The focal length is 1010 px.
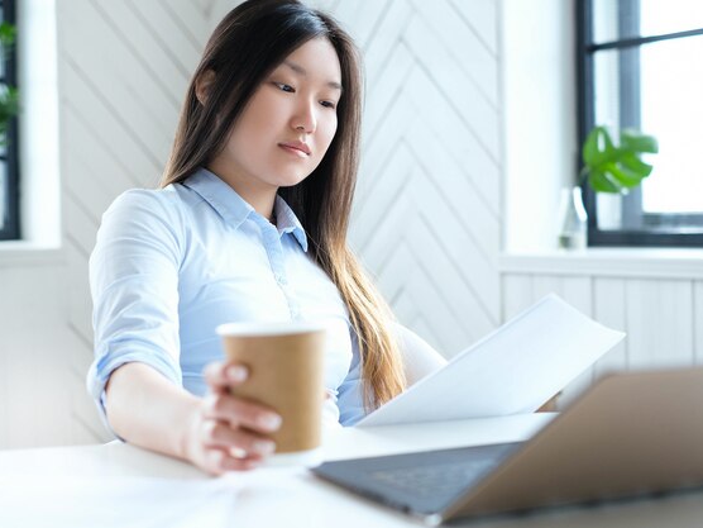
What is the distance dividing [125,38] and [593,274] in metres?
1.69

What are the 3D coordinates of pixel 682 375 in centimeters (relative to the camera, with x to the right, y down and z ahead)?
(22, 8, 68)

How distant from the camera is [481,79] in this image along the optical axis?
2.73 m

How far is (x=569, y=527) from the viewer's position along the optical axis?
2.20 feet

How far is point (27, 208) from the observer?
3207 millimetres

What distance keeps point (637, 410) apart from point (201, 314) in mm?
895

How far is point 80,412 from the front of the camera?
3.09 metres

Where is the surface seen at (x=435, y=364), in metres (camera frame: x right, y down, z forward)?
(0.13, 0.15, 1.55)

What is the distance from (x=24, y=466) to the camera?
36.7 inches

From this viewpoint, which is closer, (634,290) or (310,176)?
(310,176)

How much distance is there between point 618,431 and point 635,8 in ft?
7.35

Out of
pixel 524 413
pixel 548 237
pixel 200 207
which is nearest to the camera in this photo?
pixel 524 413

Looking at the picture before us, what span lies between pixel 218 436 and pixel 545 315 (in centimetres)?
37

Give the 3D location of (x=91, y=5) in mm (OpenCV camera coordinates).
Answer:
(-803, -797, 3122)

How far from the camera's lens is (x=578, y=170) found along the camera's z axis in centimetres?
282

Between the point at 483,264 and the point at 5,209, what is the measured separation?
1.54 meters

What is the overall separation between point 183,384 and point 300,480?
0.68 meters

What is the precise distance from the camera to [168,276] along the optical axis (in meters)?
1.33

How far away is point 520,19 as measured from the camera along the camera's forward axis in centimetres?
272

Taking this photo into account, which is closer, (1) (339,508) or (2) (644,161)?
(1) (339,508)

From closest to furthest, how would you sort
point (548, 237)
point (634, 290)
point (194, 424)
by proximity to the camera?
point (194, 424), point (634, 290), point (548, 237)

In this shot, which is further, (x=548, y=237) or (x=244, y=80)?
(x=548, y=237)

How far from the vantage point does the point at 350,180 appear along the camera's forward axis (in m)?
1.83
